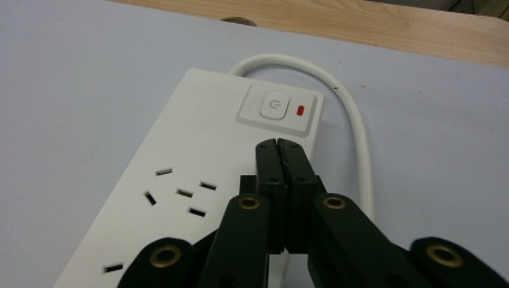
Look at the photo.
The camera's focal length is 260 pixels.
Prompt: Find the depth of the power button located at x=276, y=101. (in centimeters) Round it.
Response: 14 centimeters.

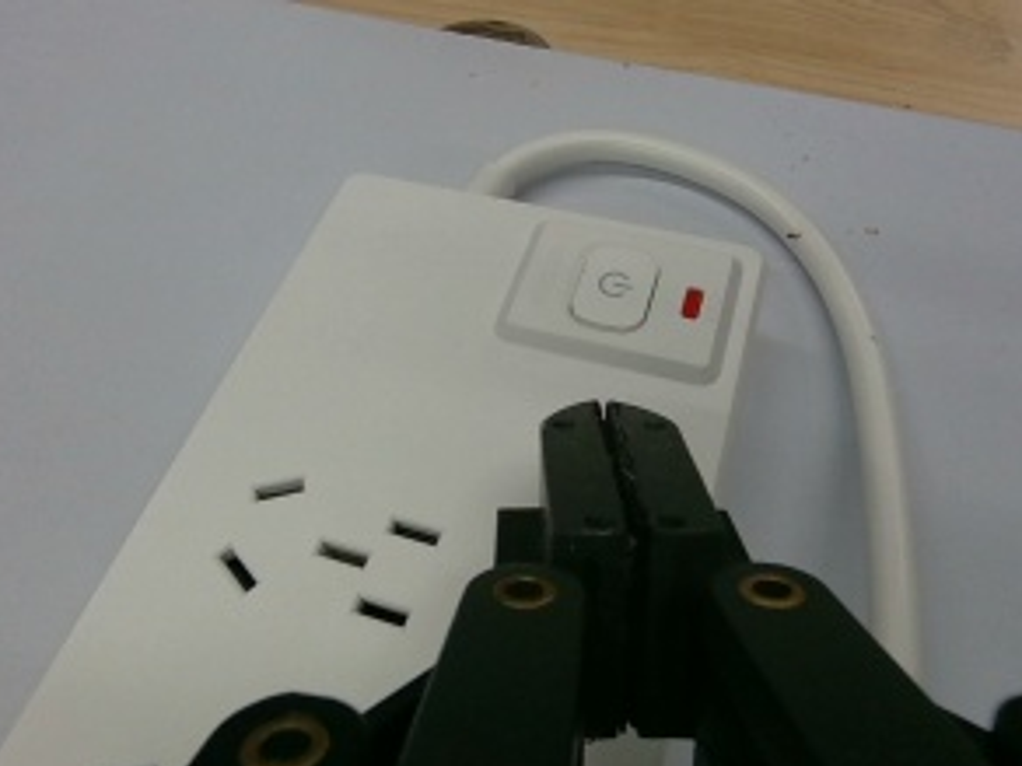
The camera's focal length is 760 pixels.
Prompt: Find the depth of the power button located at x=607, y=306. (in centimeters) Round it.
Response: 13 centimeters.

